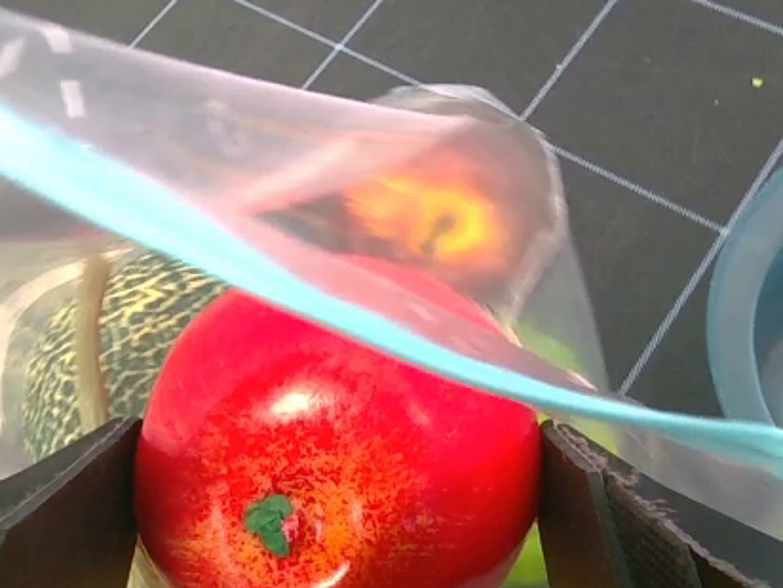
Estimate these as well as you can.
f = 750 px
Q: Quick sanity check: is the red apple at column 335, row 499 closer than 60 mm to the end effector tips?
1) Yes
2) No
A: 1) Yes
